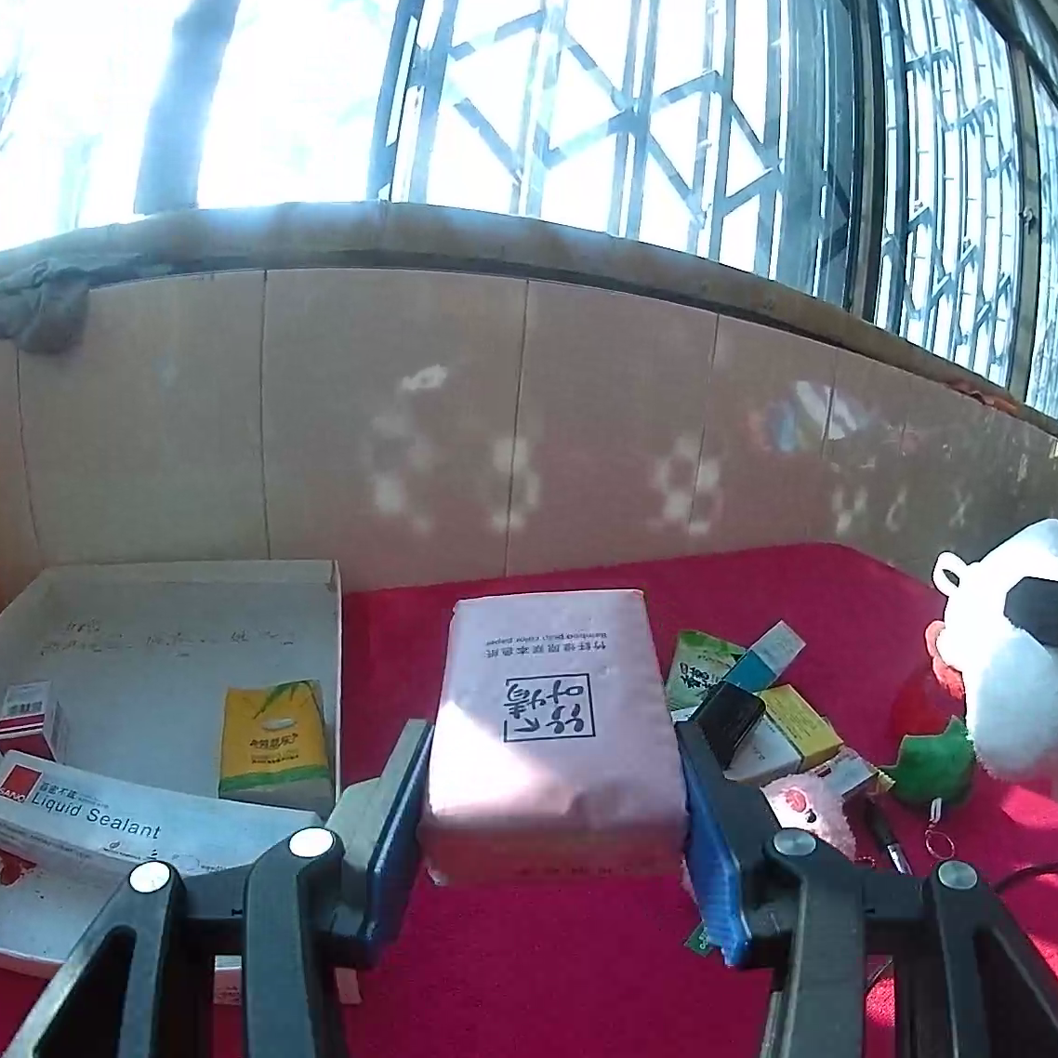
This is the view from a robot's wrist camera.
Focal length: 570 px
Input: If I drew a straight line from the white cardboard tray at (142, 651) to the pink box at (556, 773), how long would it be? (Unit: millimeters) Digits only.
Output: 355
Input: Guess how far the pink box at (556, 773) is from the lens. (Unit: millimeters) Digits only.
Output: 100
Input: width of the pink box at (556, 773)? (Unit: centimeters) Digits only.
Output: 4.7
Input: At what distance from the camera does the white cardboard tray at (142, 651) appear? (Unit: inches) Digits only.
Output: 12.5
